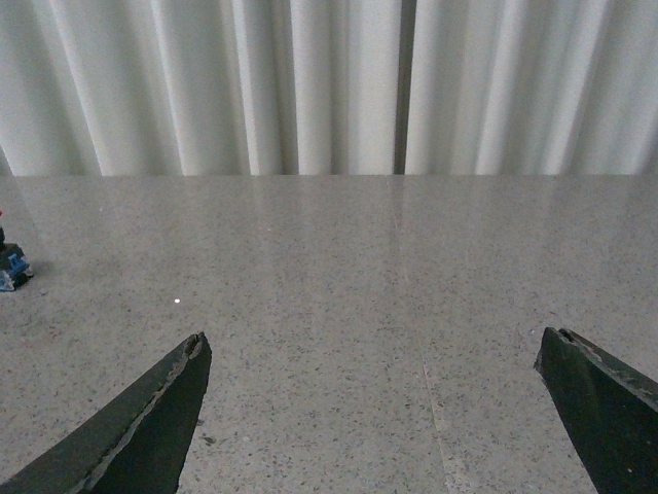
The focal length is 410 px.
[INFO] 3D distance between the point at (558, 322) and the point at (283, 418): 250 mm
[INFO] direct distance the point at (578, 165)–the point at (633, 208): 162 mm
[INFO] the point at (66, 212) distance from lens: 564 mm
